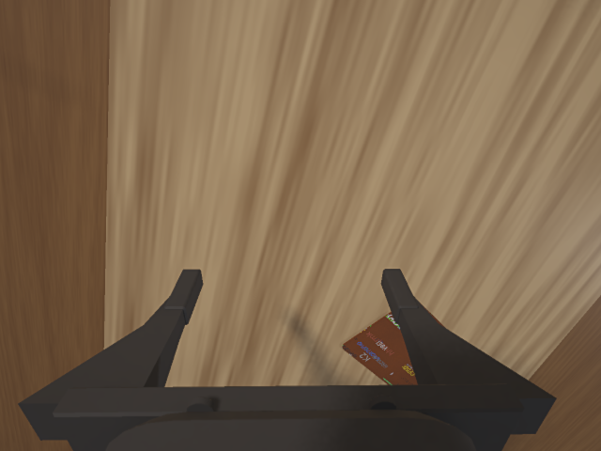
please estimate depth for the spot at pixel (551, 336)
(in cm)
approx. 20.0 centimetres
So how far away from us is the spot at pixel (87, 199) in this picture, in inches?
approx. 6.2 inches
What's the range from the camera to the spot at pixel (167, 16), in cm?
approx. 12.4 centimetres
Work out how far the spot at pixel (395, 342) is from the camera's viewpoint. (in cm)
approx. 20.0 centimetres
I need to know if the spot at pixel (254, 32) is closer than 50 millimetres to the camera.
no
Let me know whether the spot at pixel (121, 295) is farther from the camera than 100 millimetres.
yes
